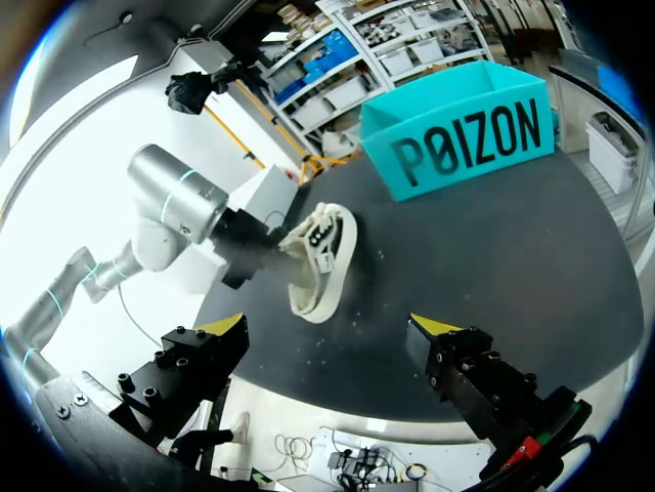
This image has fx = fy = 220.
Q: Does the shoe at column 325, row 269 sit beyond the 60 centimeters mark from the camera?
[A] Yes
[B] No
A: B
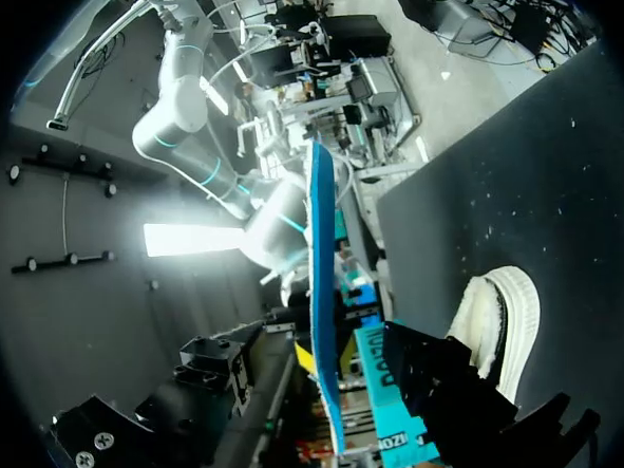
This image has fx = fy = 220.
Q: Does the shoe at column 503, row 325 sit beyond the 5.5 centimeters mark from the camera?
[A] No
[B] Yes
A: B
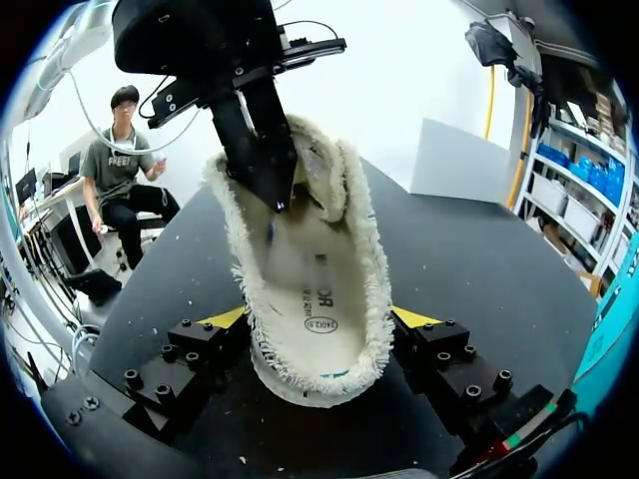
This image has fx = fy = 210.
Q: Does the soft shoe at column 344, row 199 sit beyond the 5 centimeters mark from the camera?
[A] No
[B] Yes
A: B
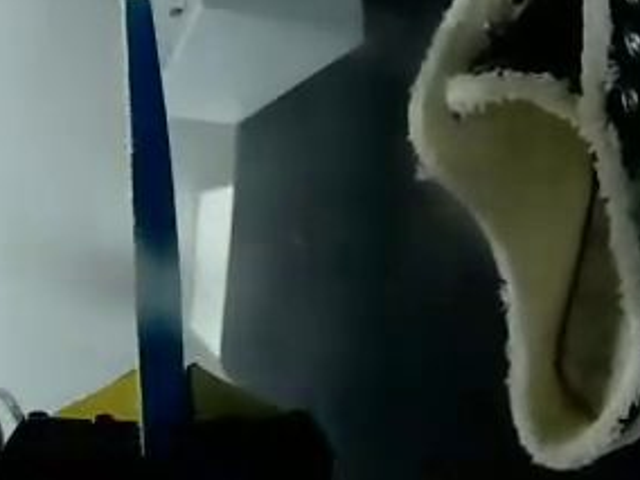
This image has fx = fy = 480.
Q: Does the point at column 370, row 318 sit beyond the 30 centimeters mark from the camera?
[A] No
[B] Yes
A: B
